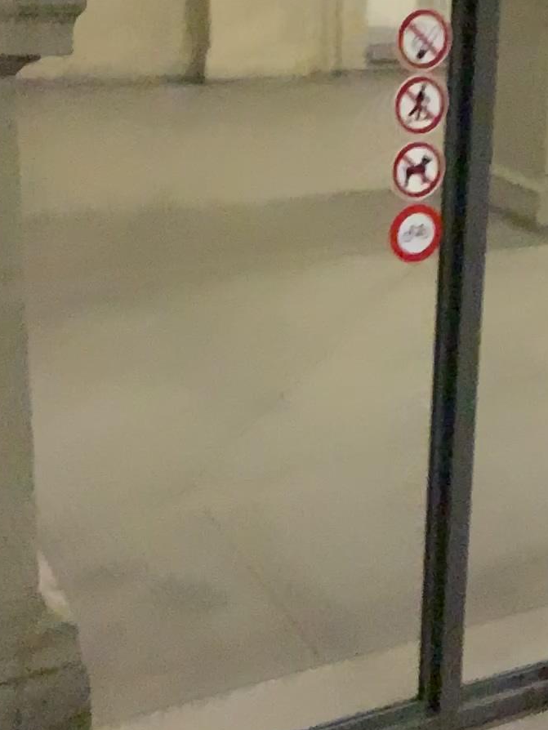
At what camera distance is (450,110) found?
2.03 meters

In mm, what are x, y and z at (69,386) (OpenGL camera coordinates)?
(-608, -60, -3990)

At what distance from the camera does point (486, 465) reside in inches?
135

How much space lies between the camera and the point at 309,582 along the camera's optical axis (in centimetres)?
297

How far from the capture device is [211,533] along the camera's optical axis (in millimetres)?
3180

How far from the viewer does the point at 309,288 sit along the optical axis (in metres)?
4.87

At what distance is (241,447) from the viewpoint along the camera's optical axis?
3.61 metres

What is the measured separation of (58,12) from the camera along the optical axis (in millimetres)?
2026

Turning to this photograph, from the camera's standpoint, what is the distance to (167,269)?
16.5ft

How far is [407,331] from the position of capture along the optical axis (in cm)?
446
